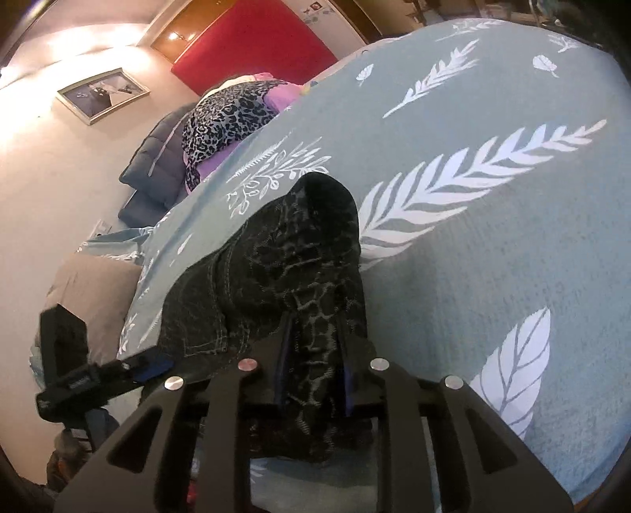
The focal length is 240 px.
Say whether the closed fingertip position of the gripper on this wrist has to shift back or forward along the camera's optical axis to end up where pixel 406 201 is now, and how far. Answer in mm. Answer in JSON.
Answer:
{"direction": "forward", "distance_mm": 56}

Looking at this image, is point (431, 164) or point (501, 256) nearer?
point (501, 256)

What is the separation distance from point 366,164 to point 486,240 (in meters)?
0.169

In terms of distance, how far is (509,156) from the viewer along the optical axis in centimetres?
13.5

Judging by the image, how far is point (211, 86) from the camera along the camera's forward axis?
8.189ft

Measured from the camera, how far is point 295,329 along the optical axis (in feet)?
0.347

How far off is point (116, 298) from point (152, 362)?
27.90 inches

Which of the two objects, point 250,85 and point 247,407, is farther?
point 250,85

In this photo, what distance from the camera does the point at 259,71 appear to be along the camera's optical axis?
2404mm

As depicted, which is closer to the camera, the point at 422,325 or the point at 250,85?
the point at 422,325

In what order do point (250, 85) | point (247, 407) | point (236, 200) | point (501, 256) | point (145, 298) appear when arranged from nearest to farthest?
1. point (247, 407)
2. point (501, 256)
3. point (236, 200)
4. point (145, 298)
5. point (250, 85)

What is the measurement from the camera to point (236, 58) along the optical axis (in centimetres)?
224.1

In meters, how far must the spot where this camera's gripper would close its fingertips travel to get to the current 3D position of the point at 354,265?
0.040

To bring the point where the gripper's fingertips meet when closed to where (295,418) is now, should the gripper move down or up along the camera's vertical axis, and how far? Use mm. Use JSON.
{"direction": "down", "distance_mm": 28}

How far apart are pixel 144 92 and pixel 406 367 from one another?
118.46 inches

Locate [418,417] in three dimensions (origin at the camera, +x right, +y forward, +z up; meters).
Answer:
(0.029, 0.052, -0.044)

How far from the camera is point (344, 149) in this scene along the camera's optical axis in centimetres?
30.8

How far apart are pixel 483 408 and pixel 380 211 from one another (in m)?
0.173

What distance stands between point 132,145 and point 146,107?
2.303 feet

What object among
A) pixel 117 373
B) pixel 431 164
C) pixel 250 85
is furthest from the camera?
pixel 250 85

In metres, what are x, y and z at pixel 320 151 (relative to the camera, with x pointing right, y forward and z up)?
(0.013, 0.353, 0.166)

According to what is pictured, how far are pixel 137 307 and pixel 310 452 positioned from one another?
0.729 m

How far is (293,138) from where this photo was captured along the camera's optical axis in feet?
1.559

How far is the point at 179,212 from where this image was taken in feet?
2.526

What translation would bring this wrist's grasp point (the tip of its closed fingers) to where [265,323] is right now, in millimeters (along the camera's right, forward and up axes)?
(-30, 16, -4)

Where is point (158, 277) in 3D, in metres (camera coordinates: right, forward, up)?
(-0.436, 0.591, -0.053)

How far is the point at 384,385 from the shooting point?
6.6cm
